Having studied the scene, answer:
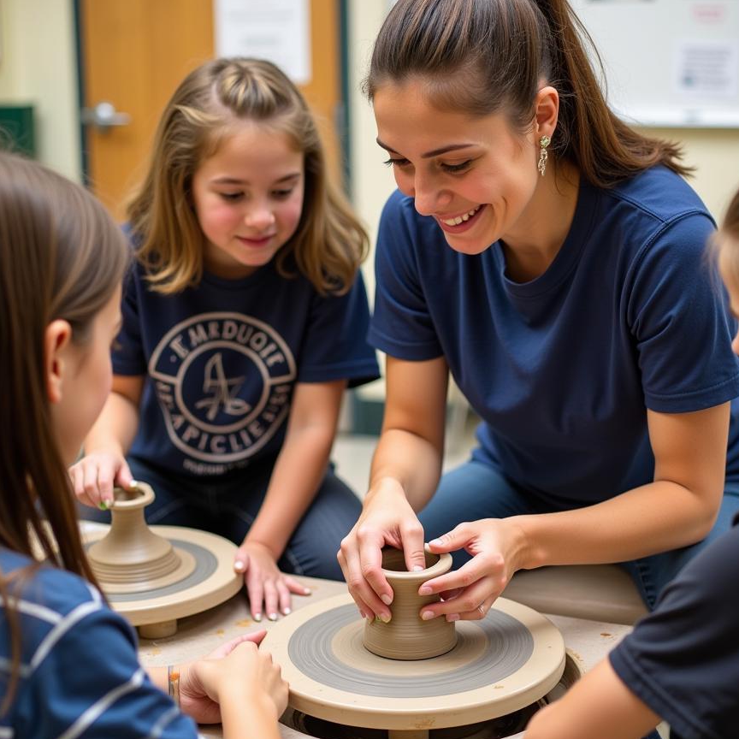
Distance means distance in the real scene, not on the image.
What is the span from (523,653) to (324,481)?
2.75 feet

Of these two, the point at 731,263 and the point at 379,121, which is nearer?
the point at 731,263

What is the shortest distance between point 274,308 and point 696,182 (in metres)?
2.27

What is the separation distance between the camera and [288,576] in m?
1.69

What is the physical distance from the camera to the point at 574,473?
177 cm

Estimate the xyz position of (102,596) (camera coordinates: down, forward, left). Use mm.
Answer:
(209, 1023, 246)

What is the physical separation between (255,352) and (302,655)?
799 mm

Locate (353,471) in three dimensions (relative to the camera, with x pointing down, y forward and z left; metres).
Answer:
(0.36, 3.89, 0.06)

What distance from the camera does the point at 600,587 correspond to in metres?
1.71

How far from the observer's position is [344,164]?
4215mm

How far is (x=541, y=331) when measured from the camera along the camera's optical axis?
1674 mm

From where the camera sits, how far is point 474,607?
52.2 inches

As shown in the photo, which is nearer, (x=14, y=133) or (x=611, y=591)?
(x=611, y=591)

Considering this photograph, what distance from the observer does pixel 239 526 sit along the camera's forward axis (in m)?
2.08

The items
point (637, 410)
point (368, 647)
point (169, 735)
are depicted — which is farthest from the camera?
point (637, 410)

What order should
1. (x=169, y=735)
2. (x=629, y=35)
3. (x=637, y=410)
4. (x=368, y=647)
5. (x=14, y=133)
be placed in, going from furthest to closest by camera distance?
(x=14, y=133), (x=629, y=35), (x=637, y=410), (x=368, y=647), (x=169, y=735)

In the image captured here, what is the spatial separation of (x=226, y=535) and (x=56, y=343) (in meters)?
1.14

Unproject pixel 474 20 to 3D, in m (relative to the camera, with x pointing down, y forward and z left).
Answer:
(-0.45, 1.44, -0.14)

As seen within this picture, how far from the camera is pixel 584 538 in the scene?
4.91ft

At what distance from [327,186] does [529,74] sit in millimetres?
640

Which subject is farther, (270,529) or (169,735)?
(270,529)

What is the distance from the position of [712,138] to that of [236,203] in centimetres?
234

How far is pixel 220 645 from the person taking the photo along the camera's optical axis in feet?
4.86
